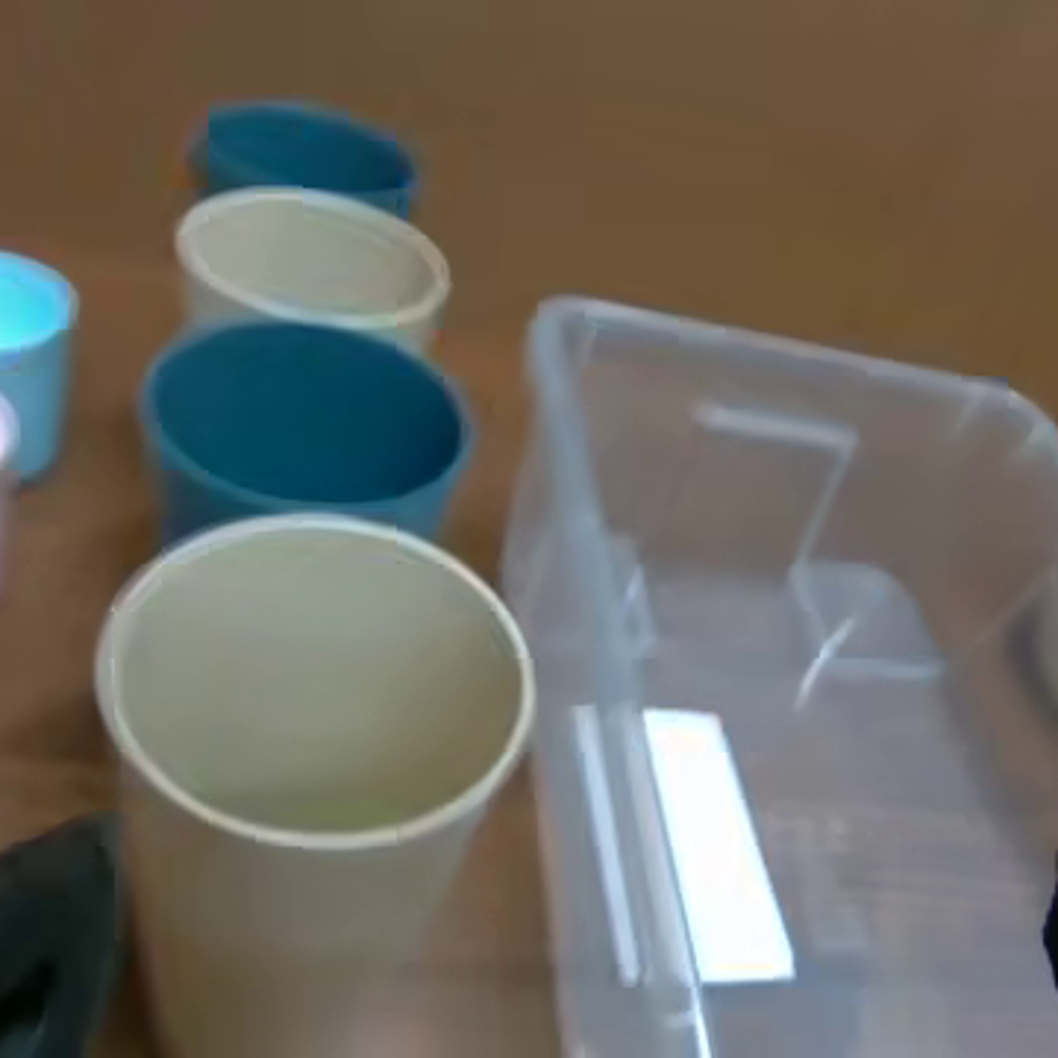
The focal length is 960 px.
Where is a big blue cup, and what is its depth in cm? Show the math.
Location: (274, 145)
Edges: (199, 143), (412, 165)
Apparent size = sqrt((412 - 199)^2 + (165 - 143)^2) = 214 px
Real size ≈ 9.2 cm
Distance = focal length * real size / apparent size = 960 * 9.2 / 214 = 41.3 cm
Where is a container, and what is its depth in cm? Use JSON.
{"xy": [803, 512], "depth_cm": 51.2}
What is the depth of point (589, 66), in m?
0.569
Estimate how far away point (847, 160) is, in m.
0.624
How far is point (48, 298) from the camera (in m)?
0.413
